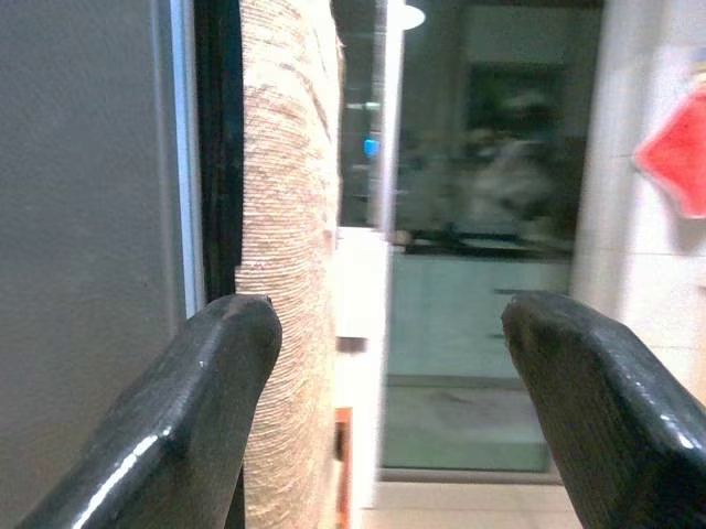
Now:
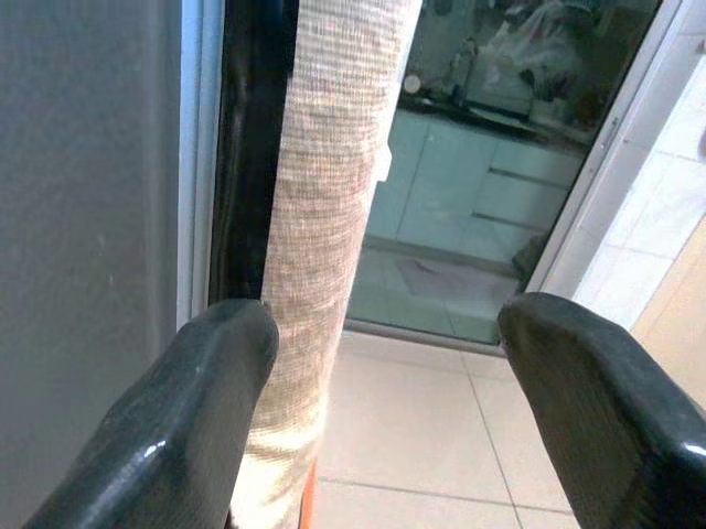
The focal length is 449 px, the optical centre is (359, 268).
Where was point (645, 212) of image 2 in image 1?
[644, 308]
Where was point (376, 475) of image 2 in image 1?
out of view
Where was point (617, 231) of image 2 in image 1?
hidden
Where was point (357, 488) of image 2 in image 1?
out of view
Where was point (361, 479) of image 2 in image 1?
out of view
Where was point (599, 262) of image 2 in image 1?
hidden
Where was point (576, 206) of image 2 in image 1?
hidden
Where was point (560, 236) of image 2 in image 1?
hidden
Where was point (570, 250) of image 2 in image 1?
hidden
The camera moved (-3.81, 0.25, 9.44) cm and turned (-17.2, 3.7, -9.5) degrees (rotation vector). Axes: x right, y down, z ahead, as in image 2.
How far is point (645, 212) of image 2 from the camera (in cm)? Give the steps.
In image 1: (644, 308)
Lens distortion: small
With the camera's turn undone = (644, 308) rotated by (17.2, -3.7, 9.5) degrees = (607, 217)
Parallax in x = 607 - 645 = -38 px
Pixels from centre = 607 - 359 = 248 px
Depth = (focal length * move right - pixels from centre * move ahead) / parallax = (449 * (-3.81) - 248 * 9.44) / (-38) = (-1710.69 - 2341.12) / (-38) = -4051.81 / (-38) = 106.6 cm
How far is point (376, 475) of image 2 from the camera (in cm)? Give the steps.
In image 1: out of view, so can't triangulate
Depth ≈ 100.1 cm
